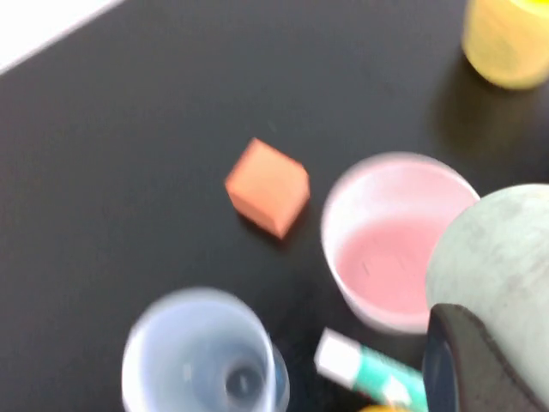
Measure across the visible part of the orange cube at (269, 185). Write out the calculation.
Actual size ≈ 4.9 cm
Edge pixels: (247, 219), (288, 157)
Size in pixels = √((288 − 247)² + (219 − 157)²) = 74 px
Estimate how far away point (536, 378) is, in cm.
8.8
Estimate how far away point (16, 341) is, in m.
0.329
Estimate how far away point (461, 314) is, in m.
0.107
